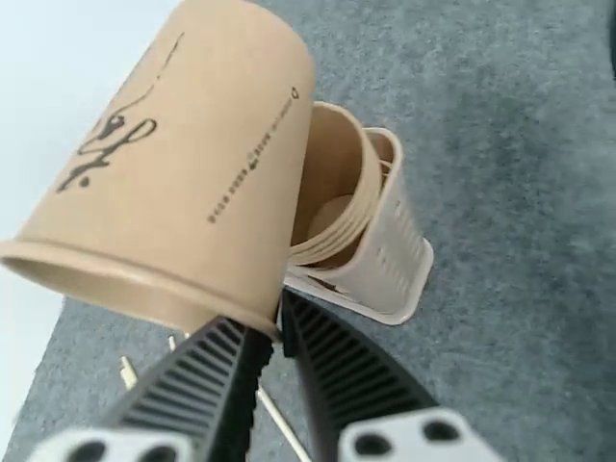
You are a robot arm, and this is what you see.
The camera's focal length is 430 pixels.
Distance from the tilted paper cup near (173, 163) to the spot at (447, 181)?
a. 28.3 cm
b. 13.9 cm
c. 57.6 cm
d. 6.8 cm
a
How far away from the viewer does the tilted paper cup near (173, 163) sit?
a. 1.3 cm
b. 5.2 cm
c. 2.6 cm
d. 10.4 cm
d
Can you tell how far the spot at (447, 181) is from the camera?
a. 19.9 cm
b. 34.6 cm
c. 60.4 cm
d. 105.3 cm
b
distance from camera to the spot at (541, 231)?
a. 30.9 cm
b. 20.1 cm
a
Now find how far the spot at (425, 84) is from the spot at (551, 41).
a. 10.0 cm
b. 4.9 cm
a
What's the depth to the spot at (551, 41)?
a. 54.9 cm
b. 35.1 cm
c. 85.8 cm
b
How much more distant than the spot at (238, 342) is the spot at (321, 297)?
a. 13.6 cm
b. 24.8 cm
b
